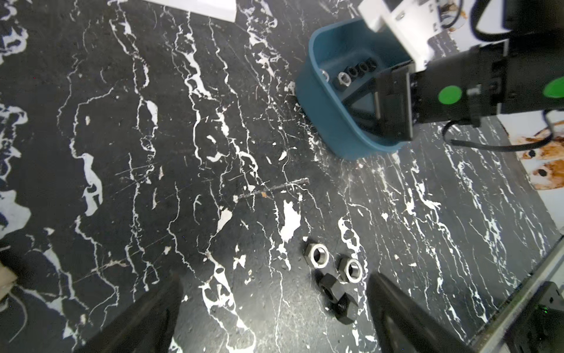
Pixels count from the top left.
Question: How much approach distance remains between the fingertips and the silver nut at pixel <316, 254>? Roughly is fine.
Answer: 97 mm.

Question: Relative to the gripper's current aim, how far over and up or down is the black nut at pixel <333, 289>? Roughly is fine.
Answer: Right by 57 mm, then down by 97 mm.

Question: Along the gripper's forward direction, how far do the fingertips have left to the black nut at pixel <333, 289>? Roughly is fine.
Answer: 63 mm.

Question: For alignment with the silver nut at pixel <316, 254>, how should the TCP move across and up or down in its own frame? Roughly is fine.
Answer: Right by 45 mm, then down by 89 mm.

